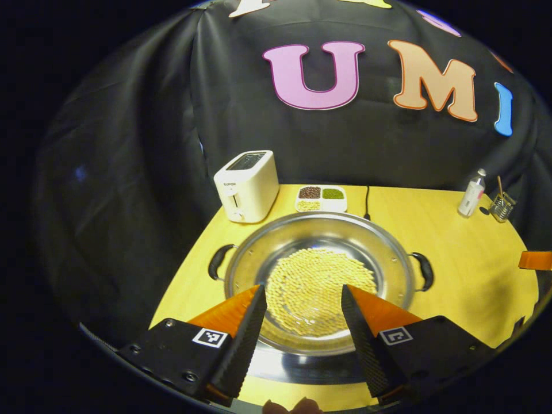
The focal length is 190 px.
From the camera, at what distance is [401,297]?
0.640 ft

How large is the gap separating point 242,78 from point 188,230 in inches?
25.99

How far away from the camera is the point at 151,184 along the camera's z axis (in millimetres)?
503

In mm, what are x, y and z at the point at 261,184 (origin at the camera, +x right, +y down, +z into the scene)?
(-38, -66, 483)

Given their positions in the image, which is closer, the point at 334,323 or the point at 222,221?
the point at 334,323

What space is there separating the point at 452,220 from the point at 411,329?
0.565m

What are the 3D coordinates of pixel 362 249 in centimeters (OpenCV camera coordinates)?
(15.7, 9.0, 30.3)

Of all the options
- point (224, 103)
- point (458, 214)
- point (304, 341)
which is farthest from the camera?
point (224, 103)

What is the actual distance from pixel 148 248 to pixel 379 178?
835mm

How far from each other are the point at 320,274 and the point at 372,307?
21.6 cm

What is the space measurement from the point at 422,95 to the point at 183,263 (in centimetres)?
85.7

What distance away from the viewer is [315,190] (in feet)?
1.947

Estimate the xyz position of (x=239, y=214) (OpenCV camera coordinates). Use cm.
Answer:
(-9.8, 2.1, 48.6)

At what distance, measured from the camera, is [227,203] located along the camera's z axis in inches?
18.70

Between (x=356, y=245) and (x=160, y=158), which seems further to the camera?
(x=160, y=158)

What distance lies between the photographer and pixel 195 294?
13.42 inches

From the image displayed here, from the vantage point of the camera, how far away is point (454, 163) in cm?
40.2

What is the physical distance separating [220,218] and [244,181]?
0.192 m

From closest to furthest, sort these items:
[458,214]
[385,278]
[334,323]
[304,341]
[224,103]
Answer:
[304,341], [334,323], [385,278], [458,214], [224,103]

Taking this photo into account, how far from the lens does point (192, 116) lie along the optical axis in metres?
0.557

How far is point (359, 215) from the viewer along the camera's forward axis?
0.474m

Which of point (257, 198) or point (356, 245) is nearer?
point (356, 245)

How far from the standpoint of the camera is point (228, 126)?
0.587 m
